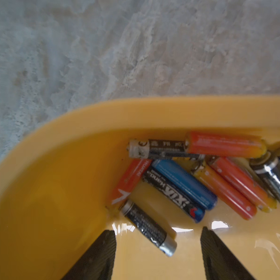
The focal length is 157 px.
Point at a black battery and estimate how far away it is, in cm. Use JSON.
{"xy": [147, 225], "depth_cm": 9.9}
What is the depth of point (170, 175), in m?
0.092
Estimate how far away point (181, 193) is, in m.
0.094
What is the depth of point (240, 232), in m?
0.108
